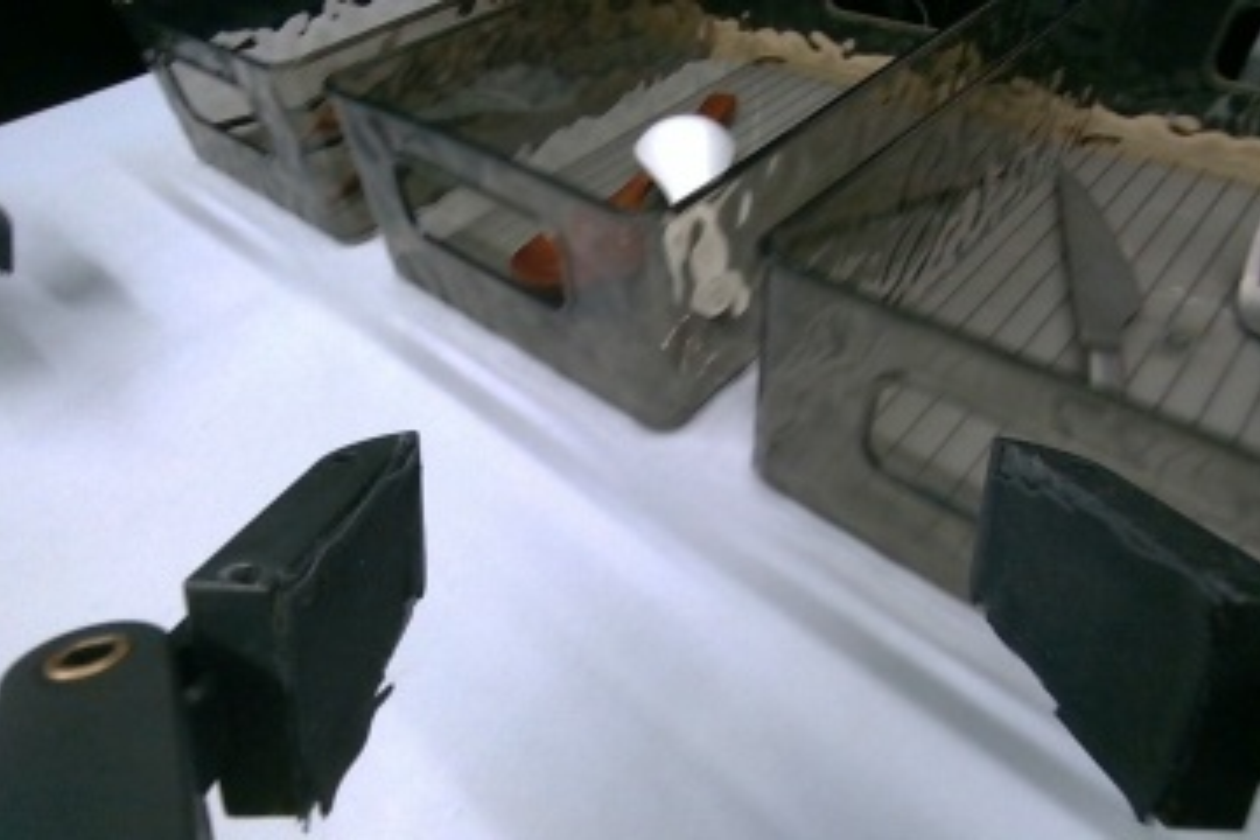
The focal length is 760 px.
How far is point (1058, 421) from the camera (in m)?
0.138
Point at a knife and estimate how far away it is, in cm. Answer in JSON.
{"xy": [1100, 271], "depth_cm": 26.6}
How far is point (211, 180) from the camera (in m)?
0.384
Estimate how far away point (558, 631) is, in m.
0.192
